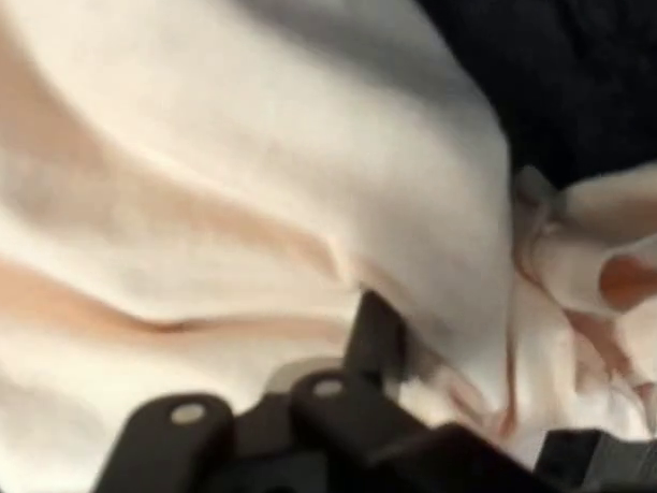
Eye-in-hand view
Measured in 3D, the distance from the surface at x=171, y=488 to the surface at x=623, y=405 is 111 mm.
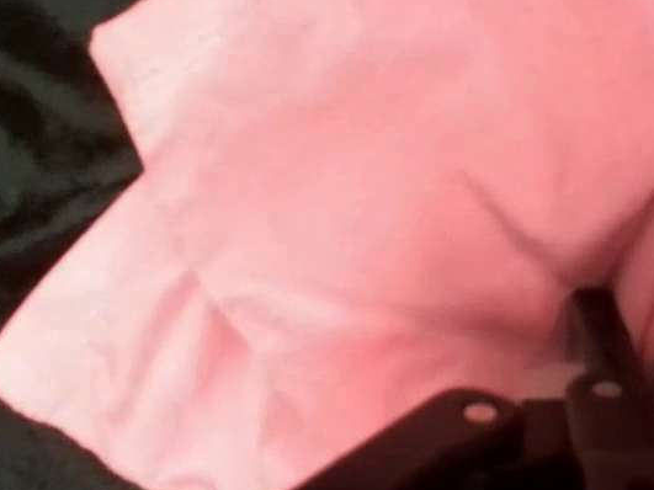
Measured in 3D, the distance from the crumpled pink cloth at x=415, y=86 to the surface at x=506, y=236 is 33 mm.
